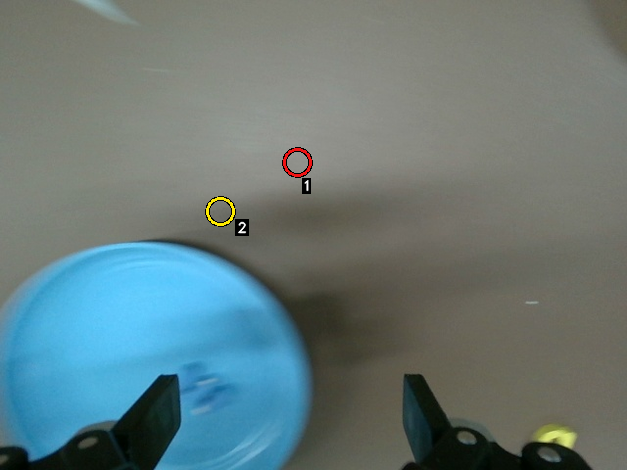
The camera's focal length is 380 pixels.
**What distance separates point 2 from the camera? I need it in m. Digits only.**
0.251

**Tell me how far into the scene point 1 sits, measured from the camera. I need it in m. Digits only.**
0.247

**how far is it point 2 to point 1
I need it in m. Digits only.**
0.060

